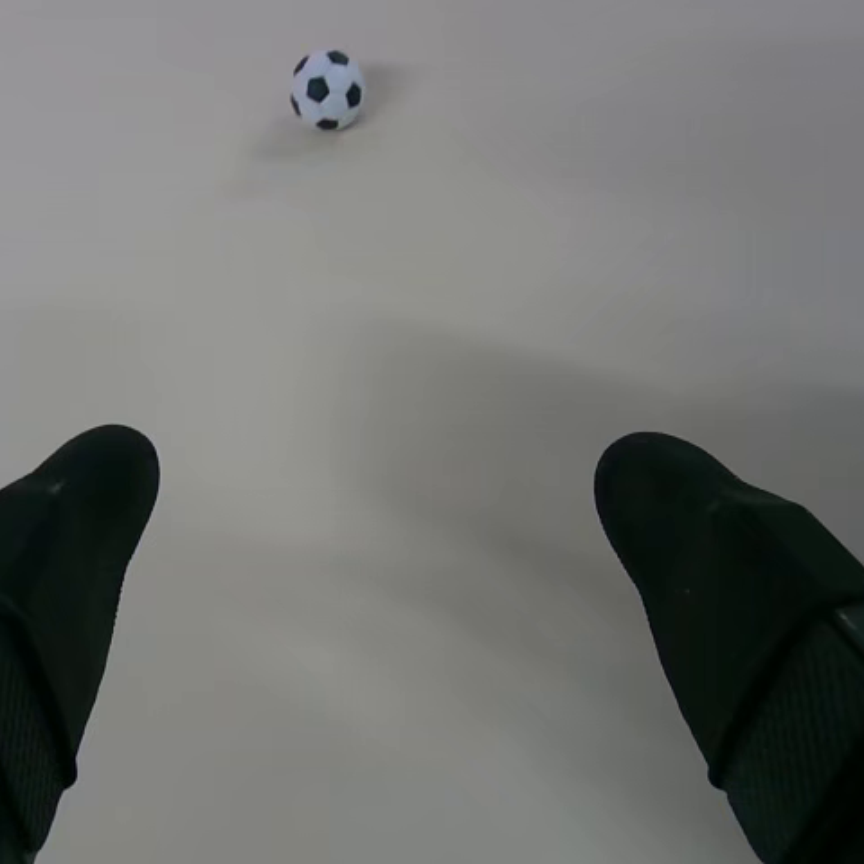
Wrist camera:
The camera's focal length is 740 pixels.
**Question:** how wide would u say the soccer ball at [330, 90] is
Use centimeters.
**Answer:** About 2.2 centimeters.

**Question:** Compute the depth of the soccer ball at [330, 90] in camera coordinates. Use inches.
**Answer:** Roughly 8.5 inches.

